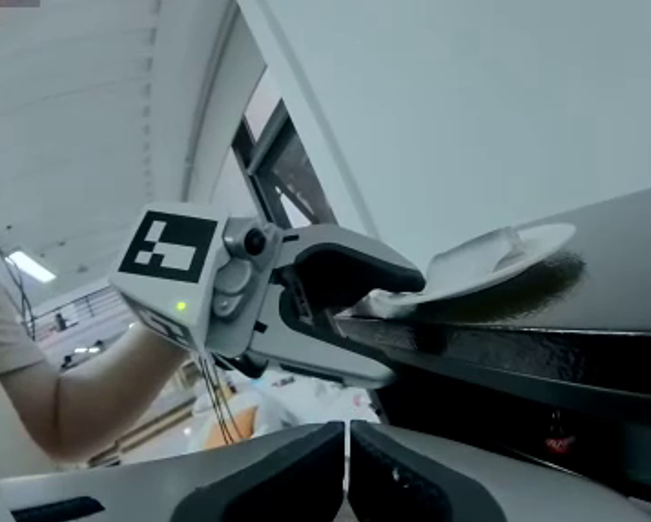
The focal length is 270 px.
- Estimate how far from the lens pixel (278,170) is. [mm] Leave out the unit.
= 1579
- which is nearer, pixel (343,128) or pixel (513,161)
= pixel (513,161)
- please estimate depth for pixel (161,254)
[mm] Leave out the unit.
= 151
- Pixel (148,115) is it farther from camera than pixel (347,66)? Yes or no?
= yes
